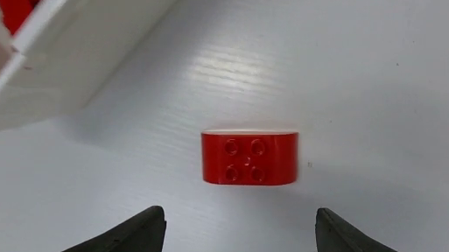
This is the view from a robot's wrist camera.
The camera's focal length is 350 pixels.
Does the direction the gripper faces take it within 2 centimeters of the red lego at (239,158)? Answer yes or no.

No.

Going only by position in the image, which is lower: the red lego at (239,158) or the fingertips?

The fingertips.

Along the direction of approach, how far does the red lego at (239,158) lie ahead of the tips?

61 millimeters.

